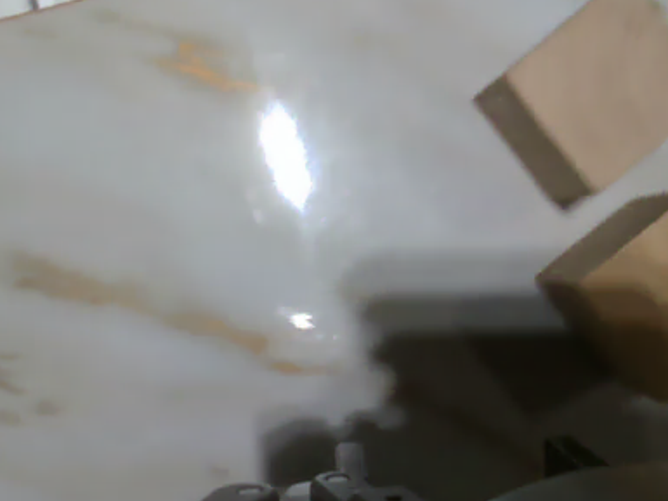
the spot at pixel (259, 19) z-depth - 29.9 centimeters
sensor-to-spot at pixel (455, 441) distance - 30.2 centimeters
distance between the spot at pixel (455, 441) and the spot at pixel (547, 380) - 4.2 centimeters
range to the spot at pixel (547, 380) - 30.2 centimeters
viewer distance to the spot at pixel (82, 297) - 30.0 centimeters
